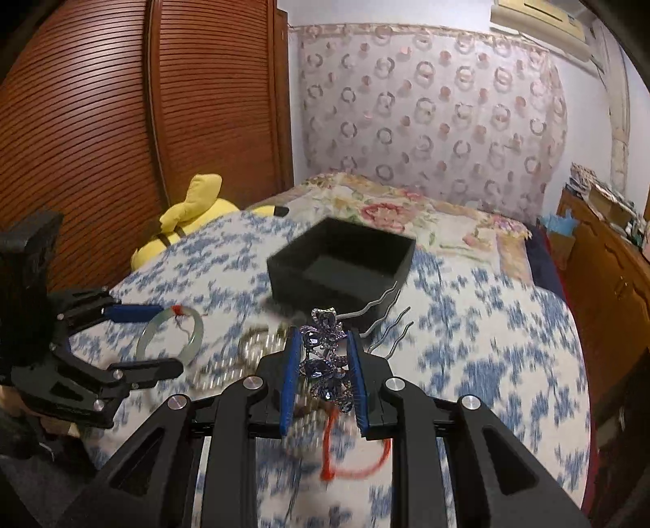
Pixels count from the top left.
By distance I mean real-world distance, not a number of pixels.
The segment joining point column 434, row 260 and point column 519, row 242 has a length of 38.4 inches.
The segment joining point column 339, row 474 and point column 302, row 206 has a length of 43.4 inches.
The segment joining point column 361, row 175 and point column 209, row 349 has a length of 84.9 inches.
Measured from the camera, point column 434, row 260 is 13.6 inches away.
The depth at point column 361, row 175 is 83.0 inches.
